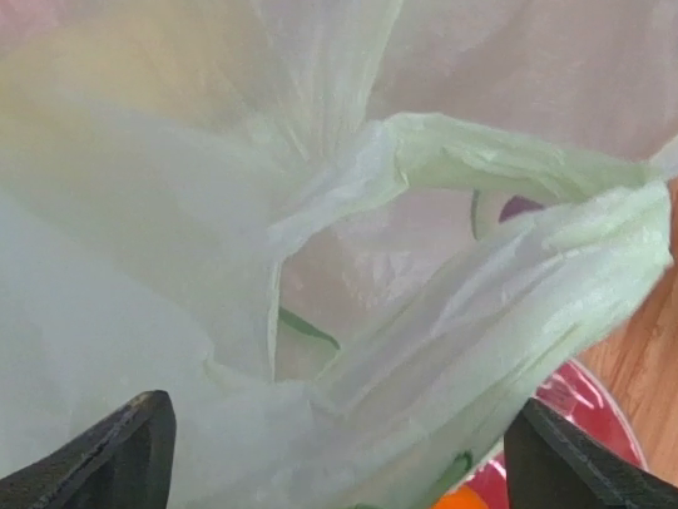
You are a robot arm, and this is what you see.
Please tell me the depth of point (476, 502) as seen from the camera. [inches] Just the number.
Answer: 13.2
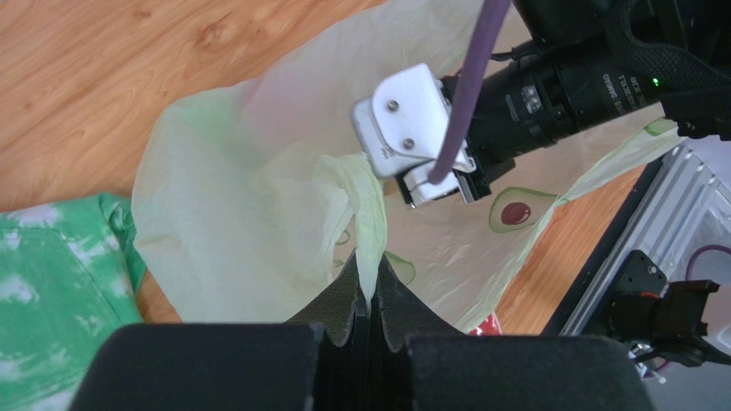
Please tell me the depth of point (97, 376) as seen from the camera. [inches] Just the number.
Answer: 1.2
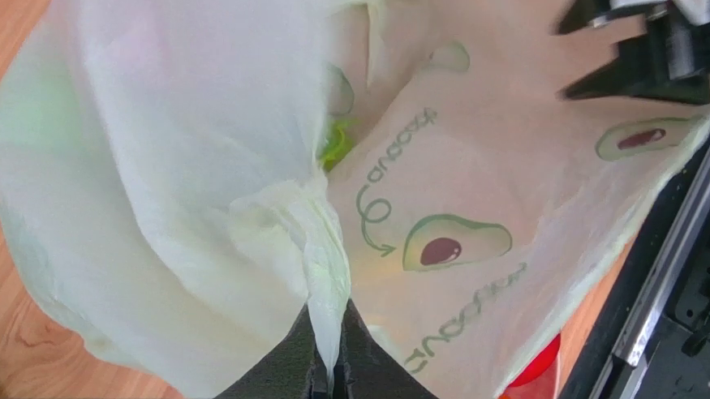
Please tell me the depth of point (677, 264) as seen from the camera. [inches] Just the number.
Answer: 17.5
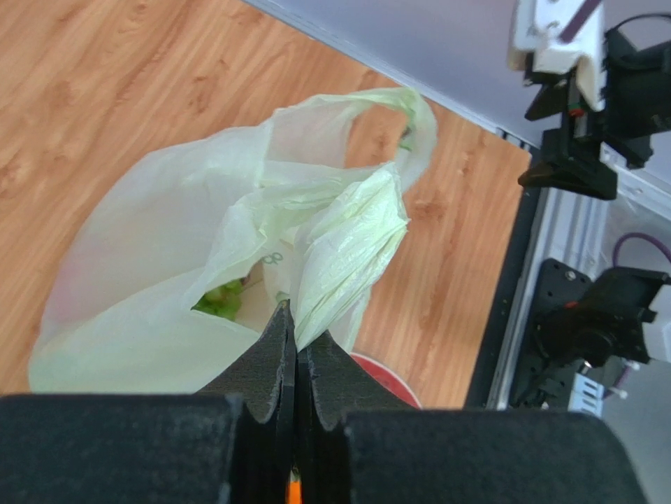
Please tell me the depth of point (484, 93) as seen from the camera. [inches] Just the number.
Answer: 26.1
